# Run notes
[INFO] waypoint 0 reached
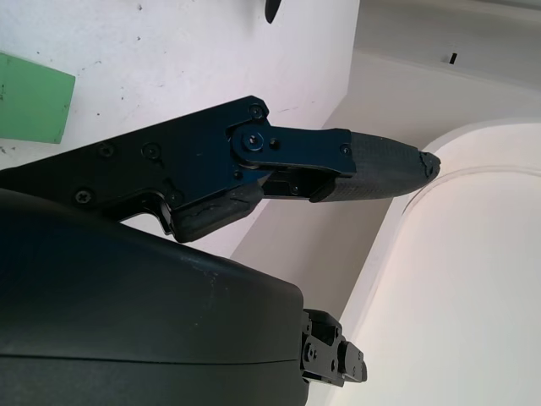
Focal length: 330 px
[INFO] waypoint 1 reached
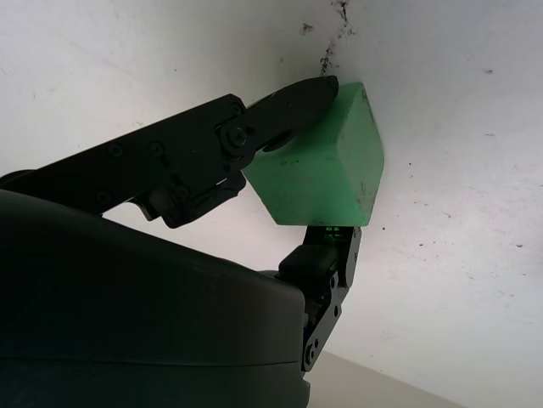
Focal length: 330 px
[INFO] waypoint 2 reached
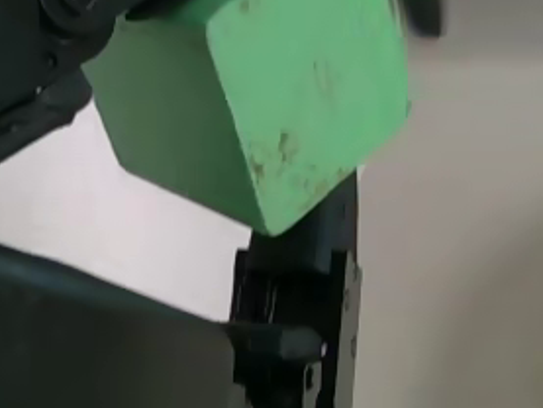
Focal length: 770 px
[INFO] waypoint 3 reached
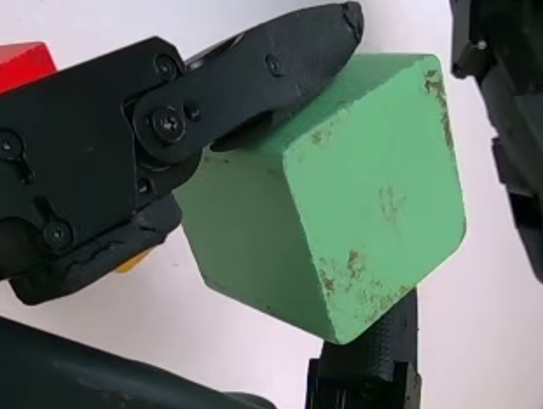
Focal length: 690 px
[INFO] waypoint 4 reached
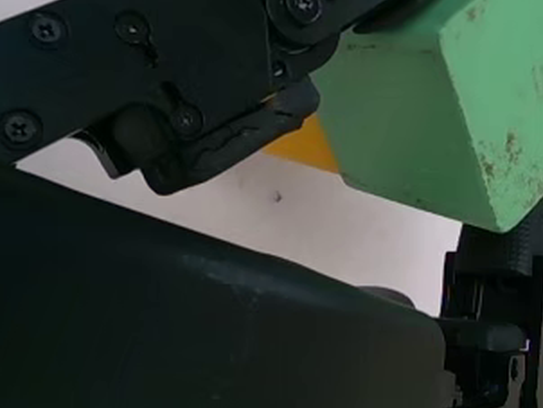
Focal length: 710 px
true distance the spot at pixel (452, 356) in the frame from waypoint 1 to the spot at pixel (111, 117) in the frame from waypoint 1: 470 millimetres
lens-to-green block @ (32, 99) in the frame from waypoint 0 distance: 212 millimetres
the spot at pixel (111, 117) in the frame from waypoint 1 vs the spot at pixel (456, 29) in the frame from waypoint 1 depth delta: 124 millimetres
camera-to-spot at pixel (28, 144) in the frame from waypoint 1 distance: 330 millimetres
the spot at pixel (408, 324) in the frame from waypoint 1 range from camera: 385 millimetres
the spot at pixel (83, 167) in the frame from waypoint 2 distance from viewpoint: 455 millimetres
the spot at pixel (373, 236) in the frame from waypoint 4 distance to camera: 327 millimetres
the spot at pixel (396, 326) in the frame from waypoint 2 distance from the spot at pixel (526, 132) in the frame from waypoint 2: 475 millimetres
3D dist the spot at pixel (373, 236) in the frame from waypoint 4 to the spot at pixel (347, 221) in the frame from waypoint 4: 18 millimetres
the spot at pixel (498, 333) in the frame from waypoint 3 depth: 735 millimetres
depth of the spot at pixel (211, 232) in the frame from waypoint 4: 280 millimetres
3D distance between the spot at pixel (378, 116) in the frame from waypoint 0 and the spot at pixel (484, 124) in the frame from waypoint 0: 405 millimetres
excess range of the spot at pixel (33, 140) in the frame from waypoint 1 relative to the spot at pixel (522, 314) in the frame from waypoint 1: 44 millimetres
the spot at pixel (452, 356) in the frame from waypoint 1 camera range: 426 millimetres
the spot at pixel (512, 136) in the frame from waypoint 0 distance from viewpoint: 991 millimetres
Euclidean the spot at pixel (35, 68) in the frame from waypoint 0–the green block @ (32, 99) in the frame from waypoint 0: 19 millimetres
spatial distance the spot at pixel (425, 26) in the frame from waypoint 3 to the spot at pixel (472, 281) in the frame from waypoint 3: 258 millimetres
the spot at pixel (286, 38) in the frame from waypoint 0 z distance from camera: 563 millimetres
